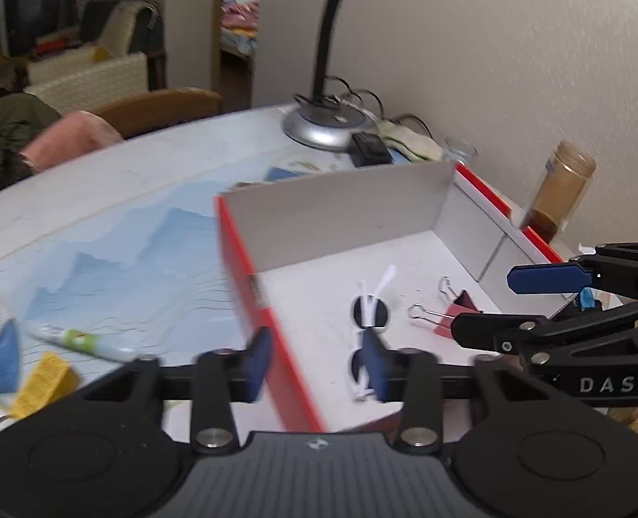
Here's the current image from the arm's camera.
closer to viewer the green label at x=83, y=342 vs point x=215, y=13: the green label at x=83, y=342
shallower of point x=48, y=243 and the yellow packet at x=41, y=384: the yellow packet at x=41, y=384
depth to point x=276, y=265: 14.6 inches
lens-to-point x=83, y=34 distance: 101.9 inches
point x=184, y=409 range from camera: 10.0 inches
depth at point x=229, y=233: 10.2 inches
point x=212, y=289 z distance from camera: 13.6 inches
